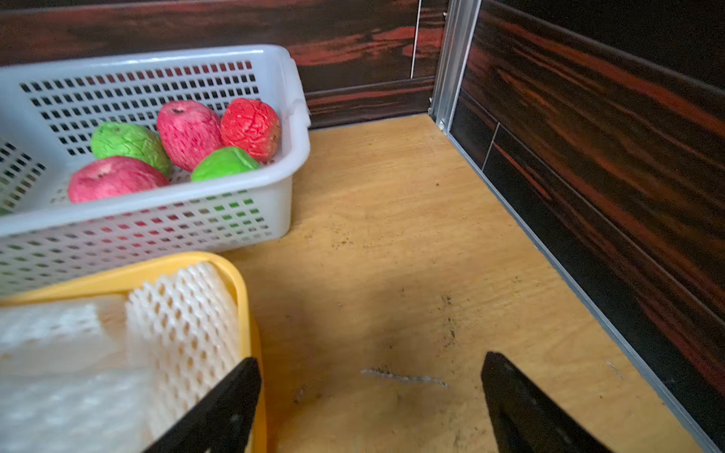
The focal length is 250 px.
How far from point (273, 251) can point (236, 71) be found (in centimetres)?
23.8

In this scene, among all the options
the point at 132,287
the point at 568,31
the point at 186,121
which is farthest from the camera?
the point at 186,121

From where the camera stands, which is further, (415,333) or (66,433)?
(415,333)

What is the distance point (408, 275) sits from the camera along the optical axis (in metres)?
0.240

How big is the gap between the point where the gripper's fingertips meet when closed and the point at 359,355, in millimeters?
111

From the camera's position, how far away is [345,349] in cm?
19.9

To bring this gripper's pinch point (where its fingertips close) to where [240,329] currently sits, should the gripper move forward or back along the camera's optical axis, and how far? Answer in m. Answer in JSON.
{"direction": "forward", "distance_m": 0.049}

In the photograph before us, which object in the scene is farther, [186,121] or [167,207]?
[186,121]

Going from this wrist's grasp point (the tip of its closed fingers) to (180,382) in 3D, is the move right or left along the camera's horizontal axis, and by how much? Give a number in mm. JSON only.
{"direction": "left", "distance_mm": 100}

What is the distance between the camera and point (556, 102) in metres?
0.267

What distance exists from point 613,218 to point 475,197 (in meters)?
0.123

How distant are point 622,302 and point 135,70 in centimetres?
57.7

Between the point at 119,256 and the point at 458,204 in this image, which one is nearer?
the point at 119,256

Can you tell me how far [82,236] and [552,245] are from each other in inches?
17.19

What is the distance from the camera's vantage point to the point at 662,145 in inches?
7.63

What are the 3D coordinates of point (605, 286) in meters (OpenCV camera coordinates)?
(0.237, 0.058, 0.252)

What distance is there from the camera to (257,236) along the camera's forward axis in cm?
24.1

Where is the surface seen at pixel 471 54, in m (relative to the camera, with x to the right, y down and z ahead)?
(0.157, -0.239, 0.382)

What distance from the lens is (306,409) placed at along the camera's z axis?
0.174 metres

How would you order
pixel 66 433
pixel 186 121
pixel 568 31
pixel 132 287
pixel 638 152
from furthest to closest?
1. pixel 186 121
2. pixel 568 31
3. pixel 638 152
4. pixel 132 287
5. pixel 66 433

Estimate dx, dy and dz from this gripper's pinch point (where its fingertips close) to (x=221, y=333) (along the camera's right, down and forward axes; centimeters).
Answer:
(-8.4, 0.7, 4.9)

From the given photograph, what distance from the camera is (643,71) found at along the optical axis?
196mm

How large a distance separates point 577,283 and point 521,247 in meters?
0.084

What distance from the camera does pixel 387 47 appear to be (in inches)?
15.06

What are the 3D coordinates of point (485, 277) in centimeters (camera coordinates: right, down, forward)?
(11.2, 4.7, 23.9)

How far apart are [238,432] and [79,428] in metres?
0.112

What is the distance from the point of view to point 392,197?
0.999 feet
